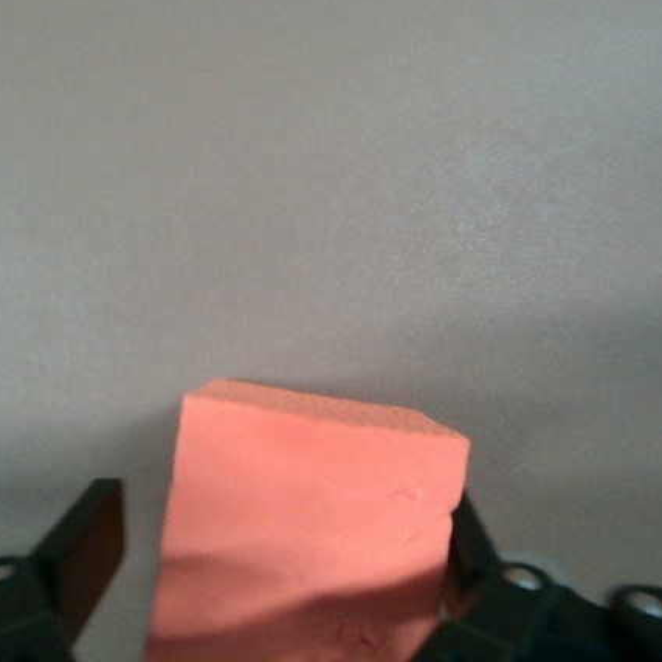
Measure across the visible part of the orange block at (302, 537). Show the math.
True span ≈ 5.3 cm
Edges: (167, 517), (446, 559)
Apparent span = √((446 − 167)² + (559 − 517)²) = 282 px
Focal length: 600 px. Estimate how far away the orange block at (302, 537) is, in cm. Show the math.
Depth = focal length × true span ÷ apparent span = 600 × 5.3 ÷ 282 = 11.3 cm
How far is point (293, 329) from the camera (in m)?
0.177
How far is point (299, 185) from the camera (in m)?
0.180
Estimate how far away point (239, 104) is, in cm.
18.1
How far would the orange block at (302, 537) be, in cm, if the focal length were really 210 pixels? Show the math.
Depth = focal length × true span ÷ apparent span = 210 × 5.3 ÷ 282 = 3.9 cm
